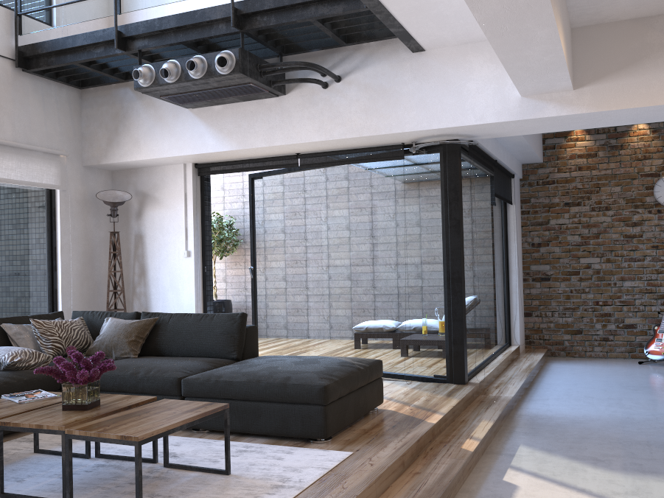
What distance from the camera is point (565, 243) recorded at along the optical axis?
8.00m

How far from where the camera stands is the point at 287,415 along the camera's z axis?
3832mm

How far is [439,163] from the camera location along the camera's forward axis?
5.58 m

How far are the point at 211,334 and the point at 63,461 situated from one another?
2.04m

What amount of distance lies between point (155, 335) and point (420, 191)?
252cm

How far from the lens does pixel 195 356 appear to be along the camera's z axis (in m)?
4.91

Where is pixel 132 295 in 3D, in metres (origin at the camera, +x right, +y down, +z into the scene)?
(-2.02, 0.47, 6.66)

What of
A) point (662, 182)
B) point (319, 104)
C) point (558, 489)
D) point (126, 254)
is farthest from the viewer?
point (662, 182)

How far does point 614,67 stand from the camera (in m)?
4.50

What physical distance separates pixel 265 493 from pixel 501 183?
5.00m

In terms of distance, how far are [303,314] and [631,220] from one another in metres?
4.14

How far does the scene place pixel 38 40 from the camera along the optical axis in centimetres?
599

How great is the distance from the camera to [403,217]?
582 cm

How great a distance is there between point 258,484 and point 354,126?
308 centimetres

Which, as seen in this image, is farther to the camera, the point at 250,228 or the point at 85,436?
the point at 250,228

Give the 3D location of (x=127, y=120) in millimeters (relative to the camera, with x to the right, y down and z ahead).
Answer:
(-1917, -1209, 6197)

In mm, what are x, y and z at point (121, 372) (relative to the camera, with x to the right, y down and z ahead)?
(-1395, 821, 4378)

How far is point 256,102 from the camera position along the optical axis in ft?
18.5

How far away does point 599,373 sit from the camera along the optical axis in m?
6.81

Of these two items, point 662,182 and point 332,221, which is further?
point 662,182

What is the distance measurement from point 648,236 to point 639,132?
124 cm

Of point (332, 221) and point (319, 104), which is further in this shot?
point (332, 221)

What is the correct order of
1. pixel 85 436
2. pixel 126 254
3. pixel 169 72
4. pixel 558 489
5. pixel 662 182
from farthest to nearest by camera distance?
pixel 662 182 → pixel 126 254 → pixel 169 72 → pixel 558 489 → pixel 85 436
